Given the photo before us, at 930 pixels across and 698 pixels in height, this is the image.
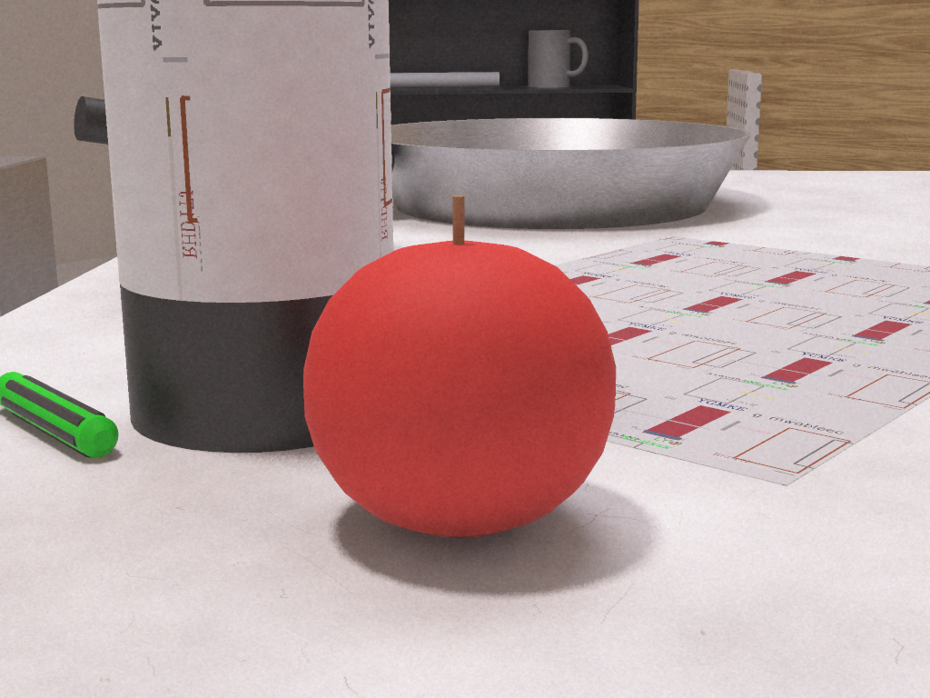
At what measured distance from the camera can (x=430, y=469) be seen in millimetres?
236

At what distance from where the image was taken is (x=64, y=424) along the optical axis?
31.5cm

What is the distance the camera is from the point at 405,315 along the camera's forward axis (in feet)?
0.78

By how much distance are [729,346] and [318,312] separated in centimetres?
16.7

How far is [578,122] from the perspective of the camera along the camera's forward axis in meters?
0.86

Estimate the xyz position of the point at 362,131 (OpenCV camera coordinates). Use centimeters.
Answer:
(-2.6, -5.6, 31.3)

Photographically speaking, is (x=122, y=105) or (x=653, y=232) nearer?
(x=122, y=105)

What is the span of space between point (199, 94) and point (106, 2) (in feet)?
0.12

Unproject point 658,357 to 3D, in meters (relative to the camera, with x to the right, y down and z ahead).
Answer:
(0.065, 0.003, 0.406)

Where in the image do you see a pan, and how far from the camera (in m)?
(542, 174), 0.644 m

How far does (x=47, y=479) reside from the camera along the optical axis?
0.30 m

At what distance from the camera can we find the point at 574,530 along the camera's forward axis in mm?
267

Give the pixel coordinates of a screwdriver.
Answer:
(58, 414)

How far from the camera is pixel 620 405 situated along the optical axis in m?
0.35

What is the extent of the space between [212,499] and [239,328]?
0.05 meters

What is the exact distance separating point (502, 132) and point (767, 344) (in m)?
0.47

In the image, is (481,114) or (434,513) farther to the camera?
(481,114)

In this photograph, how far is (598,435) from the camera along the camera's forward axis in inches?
9.82

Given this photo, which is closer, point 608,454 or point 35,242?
point 608,454
